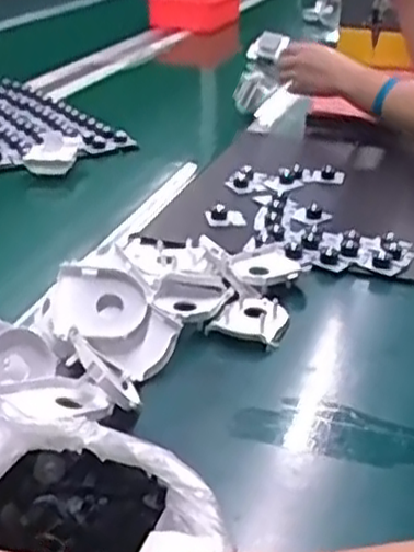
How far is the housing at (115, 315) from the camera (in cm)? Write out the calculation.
Edges: (56, 281), (173, 352)
Physical size ≈ 12.4 cm
Apparent size = sqrt((173 - 56)^2 + (352 - 281)^2) = 137 px
Focal length ≈ 790 px
Depth = focal length * physical size / apparent size = 790 * 12.4 / 137 = 71.5 cm
